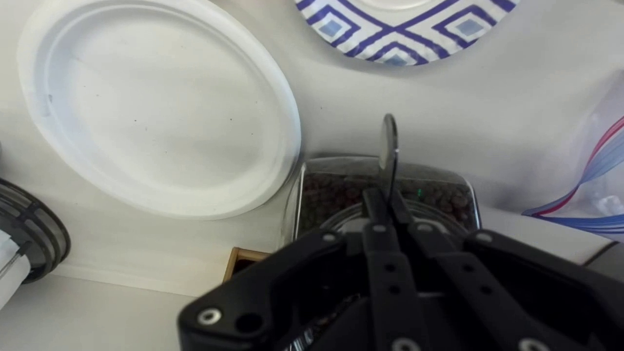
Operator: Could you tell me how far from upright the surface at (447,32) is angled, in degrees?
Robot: Approximately 29°.
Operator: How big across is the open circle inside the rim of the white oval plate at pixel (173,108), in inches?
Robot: Approximately 8.2 in.
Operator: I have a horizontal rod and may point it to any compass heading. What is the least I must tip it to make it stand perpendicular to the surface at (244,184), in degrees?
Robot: Approximately 55°.
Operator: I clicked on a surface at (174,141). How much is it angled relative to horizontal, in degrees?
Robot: Approximately 1°.
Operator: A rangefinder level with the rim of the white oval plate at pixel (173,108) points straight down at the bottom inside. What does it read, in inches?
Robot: Approximately 0.8 in.
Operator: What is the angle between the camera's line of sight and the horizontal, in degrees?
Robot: Approximately 51°.
